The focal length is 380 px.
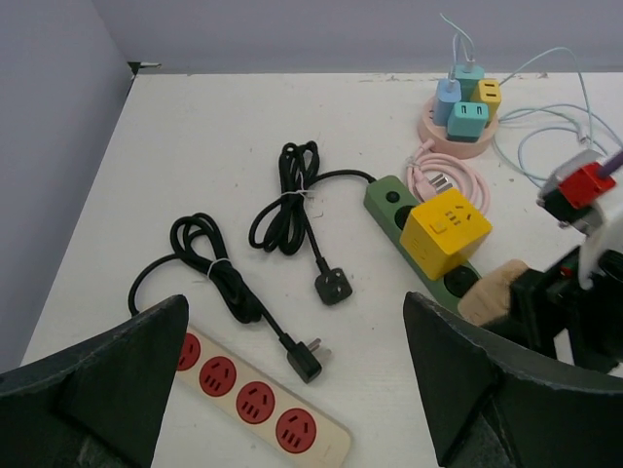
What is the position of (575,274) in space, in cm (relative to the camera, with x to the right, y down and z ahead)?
(16.4, 2.4, 23.9)

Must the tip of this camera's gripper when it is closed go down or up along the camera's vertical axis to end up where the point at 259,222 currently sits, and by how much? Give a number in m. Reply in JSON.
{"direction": "up", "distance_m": 0.042}

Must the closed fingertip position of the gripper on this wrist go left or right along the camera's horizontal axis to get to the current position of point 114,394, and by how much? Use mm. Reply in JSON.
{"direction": "left", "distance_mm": 42}

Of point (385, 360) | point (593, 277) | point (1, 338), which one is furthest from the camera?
point (1, 338)

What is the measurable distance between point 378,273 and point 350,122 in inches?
9.35

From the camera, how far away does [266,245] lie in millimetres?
448

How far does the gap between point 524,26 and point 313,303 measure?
51.2 centimetres

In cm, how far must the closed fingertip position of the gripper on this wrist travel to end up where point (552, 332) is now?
19.2

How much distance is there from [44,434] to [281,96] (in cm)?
57.2

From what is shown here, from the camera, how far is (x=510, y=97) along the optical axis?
1.834ft

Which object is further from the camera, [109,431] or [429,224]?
[429,224]

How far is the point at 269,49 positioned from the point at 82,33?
269 millimetres

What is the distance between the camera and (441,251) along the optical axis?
0.350 metres

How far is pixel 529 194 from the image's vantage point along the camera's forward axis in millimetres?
477

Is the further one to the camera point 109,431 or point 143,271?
point 143,271

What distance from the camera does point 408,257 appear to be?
43.2cm

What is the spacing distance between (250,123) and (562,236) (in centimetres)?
43.8

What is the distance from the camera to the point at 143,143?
1.797 feet

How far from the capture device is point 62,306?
434 millimetres

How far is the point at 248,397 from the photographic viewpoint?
1.147 feet

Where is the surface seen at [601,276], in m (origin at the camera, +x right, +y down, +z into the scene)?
(0.175, 0.024, 0.231)

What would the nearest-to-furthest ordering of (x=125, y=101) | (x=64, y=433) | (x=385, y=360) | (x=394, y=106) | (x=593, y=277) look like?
(x=64, y=433) → (x=593, y=277) → (x=385, y=360) → (x=394, y=106) → (x=125, y=101)

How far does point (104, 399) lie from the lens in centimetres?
8.8

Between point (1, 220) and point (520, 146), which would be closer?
point (1, 220)

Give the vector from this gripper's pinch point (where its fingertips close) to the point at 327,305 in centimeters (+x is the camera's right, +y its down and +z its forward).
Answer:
(1.9, 5.1, 27.3)

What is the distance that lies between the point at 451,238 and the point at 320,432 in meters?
0.210

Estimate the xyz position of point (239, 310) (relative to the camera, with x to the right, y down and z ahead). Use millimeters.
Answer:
(-82, 78, 402)
